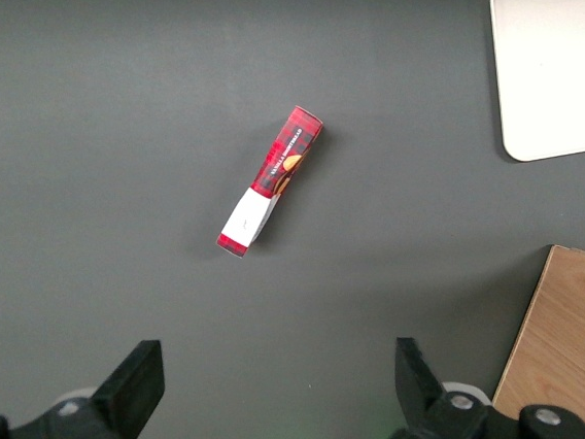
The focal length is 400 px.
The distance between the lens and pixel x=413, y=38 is 0.569m.
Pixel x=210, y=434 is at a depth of 0.692m.
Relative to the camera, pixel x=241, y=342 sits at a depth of 0.661m.
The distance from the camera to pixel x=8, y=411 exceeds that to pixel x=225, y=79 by 0.109m.
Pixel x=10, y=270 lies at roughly 0.662m from the camera.
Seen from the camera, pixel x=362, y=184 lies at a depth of 0.609m.
